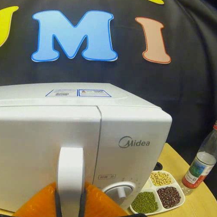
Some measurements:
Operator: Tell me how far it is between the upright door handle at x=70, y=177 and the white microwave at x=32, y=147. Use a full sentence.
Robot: A straight line from the upright door handle at x=70, y=177 to the white microwave at x=32, y=147 would be 1.8 in long.
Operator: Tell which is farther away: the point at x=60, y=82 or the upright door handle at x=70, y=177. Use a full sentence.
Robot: Of the pair the point at x=60, y=82 and the upright door handle at x=70, y=177, the one farther out is the point at x=60, y=82.
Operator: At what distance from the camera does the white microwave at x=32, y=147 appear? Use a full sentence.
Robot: In camera coordinates, the white microwave at x=32, y=147 has a depth of 4.1 in.
